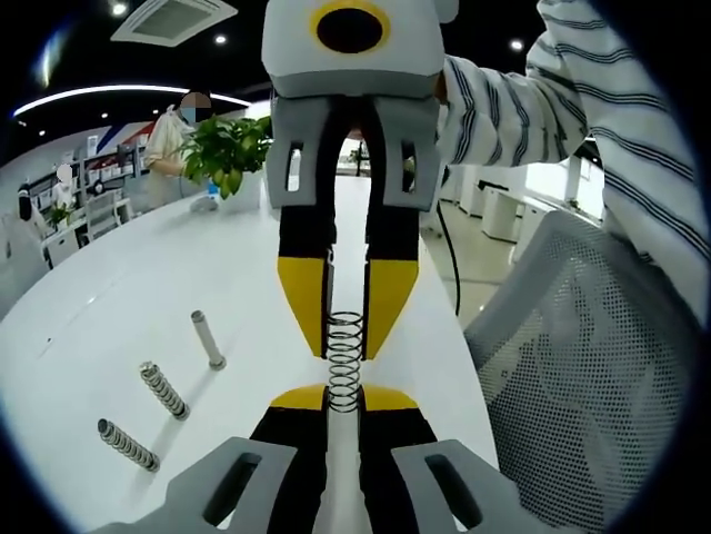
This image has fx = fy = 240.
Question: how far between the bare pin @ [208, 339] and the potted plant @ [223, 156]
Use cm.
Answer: I'd say 58.4 cm.

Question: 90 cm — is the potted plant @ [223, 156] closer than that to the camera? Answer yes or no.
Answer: Yes

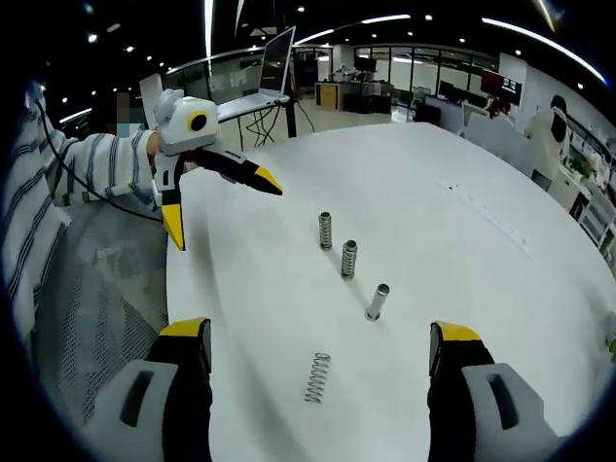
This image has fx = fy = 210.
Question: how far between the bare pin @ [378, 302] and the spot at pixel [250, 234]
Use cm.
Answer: I'd say 22.0 cm.

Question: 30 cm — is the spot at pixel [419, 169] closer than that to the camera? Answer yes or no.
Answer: No

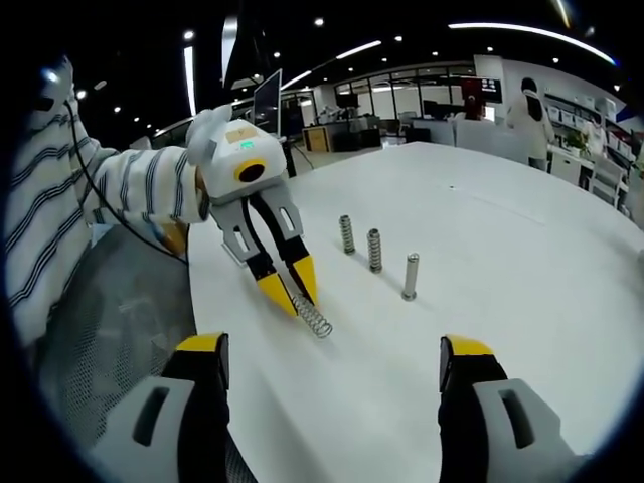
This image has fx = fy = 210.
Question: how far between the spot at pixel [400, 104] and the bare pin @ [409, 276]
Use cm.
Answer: I'd say 606.9 cm.

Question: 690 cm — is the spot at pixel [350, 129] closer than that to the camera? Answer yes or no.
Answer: Yes

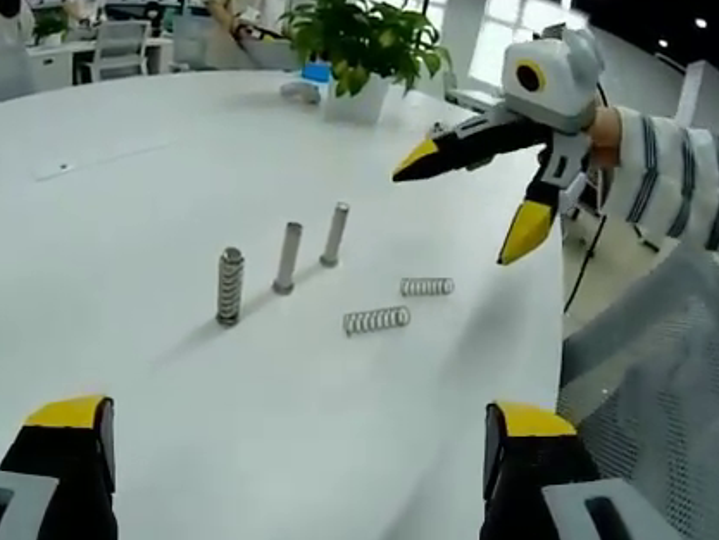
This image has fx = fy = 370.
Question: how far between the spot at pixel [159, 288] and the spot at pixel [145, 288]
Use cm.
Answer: I'd say 1.1 cm.

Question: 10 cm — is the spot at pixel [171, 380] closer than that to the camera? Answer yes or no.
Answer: No

